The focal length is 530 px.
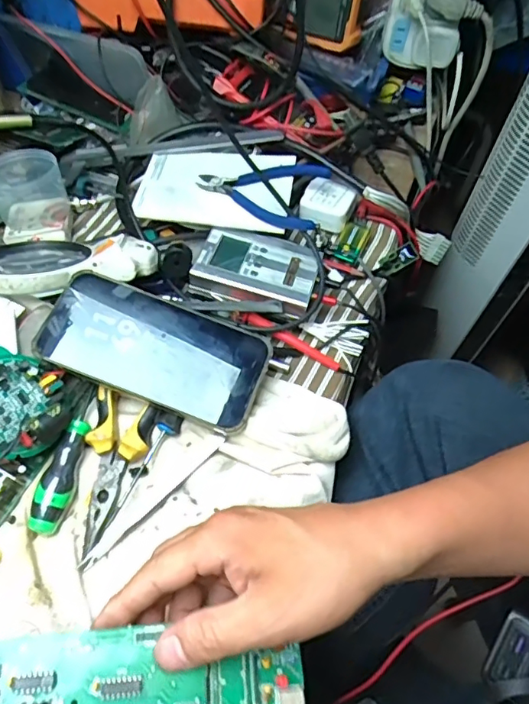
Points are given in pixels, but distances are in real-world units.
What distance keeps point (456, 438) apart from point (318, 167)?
268mm

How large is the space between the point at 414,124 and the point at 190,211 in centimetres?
29.0

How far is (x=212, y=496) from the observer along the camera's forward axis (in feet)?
1.220

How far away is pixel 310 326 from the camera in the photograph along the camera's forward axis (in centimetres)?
45.5

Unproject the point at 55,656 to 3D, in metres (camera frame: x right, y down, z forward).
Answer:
(-0.106, 0.154, 0.266)

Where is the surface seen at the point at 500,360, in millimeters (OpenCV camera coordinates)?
(475, 16, 1063)

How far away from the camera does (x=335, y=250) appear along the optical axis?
49.1 centimetres

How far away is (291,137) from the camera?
1.673ft

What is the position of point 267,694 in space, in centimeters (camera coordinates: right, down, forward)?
(0.2, 17.3, 26.6)

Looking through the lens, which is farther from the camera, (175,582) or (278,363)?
(278,363)

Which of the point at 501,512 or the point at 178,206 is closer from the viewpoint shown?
the point at 501,512

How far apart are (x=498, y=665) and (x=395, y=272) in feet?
1.045

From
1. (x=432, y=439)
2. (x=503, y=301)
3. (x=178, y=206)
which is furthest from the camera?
(x=503, y=301)

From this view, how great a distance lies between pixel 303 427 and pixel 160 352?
0.120m

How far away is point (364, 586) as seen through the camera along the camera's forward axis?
26.2 centimetres

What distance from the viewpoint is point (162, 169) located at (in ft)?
1.633

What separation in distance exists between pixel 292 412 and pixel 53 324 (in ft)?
0.616

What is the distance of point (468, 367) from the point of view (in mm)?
456

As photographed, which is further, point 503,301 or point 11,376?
point 503,301

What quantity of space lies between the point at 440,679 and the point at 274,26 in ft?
2.203

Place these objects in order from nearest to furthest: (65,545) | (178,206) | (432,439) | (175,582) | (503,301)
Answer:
(175,582), (65,545), (432,439), (178,206), (503,301)

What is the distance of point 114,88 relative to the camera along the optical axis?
495 millimetres

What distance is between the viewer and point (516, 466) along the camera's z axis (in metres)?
0.310
